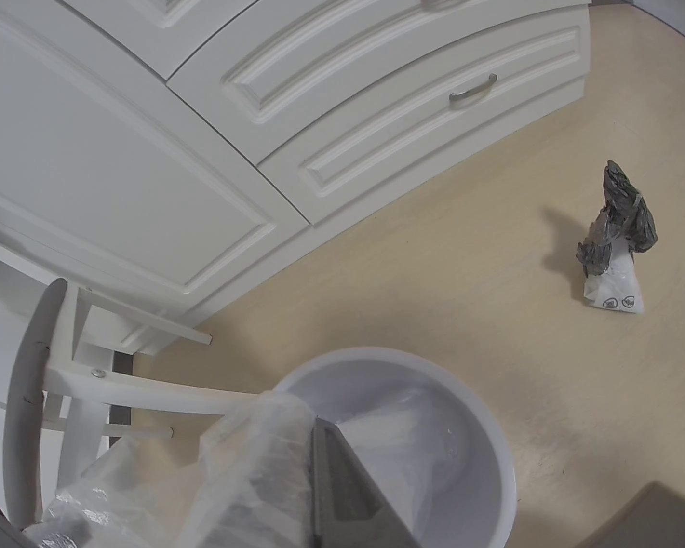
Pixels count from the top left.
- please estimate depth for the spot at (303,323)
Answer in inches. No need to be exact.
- 21 inches
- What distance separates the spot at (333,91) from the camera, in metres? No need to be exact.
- 0.32 metres
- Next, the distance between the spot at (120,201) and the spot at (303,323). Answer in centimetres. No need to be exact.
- 43 centimetres
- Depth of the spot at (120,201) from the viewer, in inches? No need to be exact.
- 12 inches
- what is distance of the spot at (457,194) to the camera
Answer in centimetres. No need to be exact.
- 50 centimetres
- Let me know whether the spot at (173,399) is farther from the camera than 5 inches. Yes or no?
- yes
